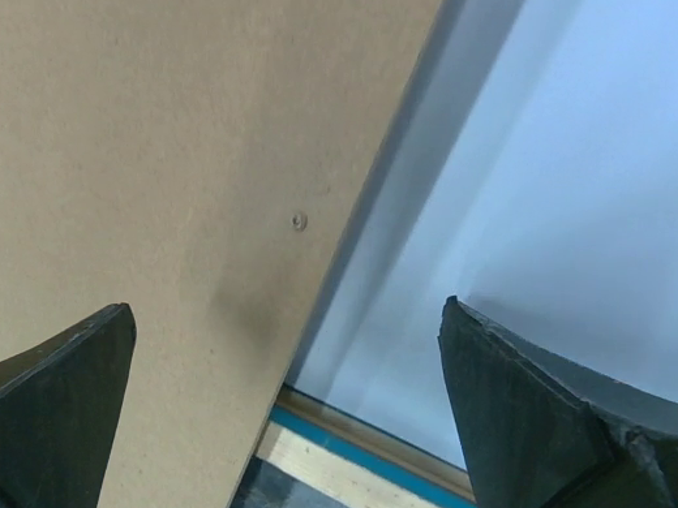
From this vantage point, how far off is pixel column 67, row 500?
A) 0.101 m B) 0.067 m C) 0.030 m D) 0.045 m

A)

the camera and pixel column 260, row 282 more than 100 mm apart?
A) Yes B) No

A)

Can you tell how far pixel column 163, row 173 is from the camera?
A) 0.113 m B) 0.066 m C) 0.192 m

C)

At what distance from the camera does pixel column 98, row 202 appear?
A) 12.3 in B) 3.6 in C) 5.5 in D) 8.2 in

D)

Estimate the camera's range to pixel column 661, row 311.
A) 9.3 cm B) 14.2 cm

B)

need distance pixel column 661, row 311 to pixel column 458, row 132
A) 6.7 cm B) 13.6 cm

A)

